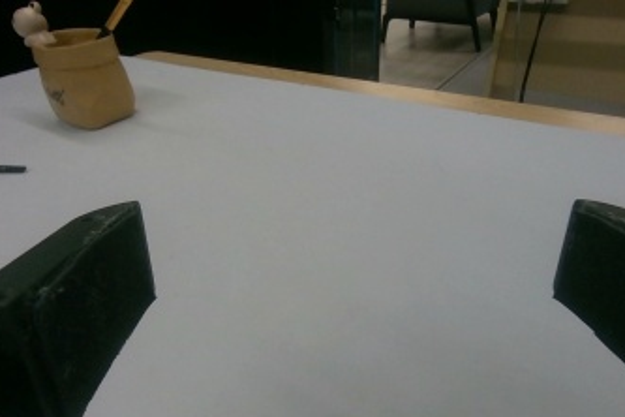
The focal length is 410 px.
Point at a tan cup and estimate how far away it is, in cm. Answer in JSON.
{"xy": [83, 72], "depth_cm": 36.6}
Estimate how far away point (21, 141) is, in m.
0.38
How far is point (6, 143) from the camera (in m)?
0.38
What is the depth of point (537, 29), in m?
1.30
